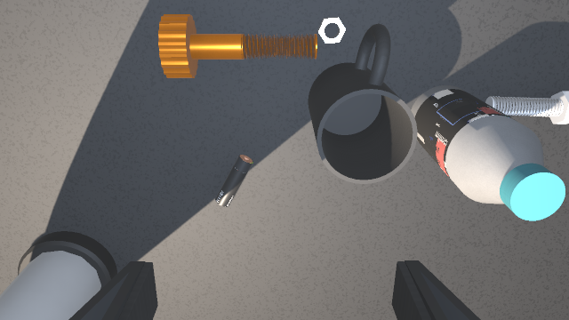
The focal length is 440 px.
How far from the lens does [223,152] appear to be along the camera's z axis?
1.300 feet

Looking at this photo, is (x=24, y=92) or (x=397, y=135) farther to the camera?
(x=24, y=92)

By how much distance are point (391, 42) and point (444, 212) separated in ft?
0.565

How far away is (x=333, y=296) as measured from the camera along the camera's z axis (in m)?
0.458

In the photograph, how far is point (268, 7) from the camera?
35.0 centimetres

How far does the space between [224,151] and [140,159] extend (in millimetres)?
78

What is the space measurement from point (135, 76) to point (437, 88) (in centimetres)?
25.6

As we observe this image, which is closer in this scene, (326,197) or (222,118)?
(222,118)

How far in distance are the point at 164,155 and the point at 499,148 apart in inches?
10.78

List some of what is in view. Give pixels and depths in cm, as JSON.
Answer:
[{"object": "bolt", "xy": [220, 46], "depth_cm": 32.9}, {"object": "mug", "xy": [363, 121], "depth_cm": 38.2}, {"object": "battery", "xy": [234, 180], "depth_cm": 39.1}, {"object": "nut", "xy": [340, 29], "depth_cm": 34.7}, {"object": "bottle", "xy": [486, 153], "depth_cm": 26.7}]

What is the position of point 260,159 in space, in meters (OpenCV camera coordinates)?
(-0.022, 0.000, 0.399)

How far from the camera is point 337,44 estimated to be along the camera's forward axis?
0.362 metres

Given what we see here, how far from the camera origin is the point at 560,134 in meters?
0.393

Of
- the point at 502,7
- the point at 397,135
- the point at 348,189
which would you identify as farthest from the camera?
the point at 348,189

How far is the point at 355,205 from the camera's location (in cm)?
41.8

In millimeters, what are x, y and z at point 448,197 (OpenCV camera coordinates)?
(156, 36, 415)

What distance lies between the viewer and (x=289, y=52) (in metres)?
0.335

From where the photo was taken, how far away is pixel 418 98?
1.242 ft
